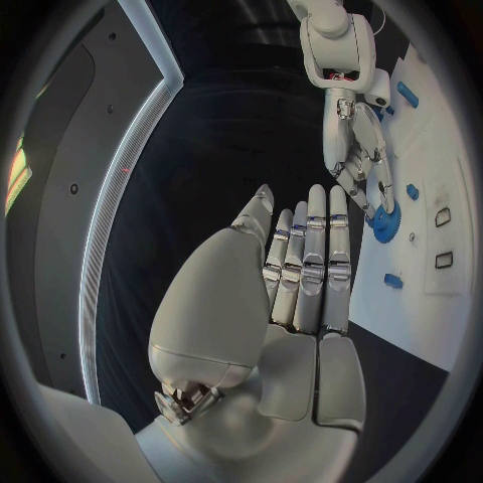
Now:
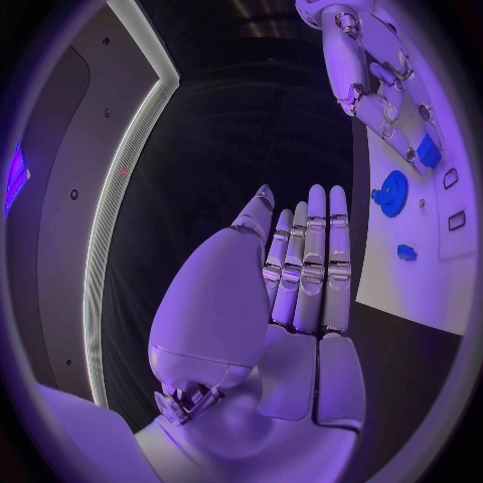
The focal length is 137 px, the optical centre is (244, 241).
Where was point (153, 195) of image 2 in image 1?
[153, 195]
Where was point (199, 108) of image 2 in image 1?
[202, 110]
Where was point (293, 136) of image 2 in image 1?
[294, 146]
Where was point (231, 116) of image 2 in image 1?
[234, 121]
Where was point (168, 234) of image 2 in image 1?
[167, 236]
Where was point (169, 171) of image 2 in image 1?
[170, 172]
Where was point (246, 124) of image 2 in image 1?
[247, 130]
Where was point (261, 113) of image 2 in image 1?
[263, 120]
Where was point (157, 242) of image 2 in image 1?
[156, 242]
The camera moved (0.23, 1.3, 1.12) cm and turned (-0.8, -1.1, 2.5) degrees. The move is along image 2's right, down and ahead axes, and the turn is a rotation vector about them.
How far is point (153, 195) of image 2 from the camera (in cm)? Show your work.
Same point in image 1: (153, 195)
Lens distortion: too large to triangulate
Depth by eye ~ 73.7 cm
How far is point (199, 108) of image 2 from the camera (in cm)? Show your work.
Same point in image 1: (202, 110)
Lens distortion: too large to triangulate
Depth by eye ~ 76.7 cm
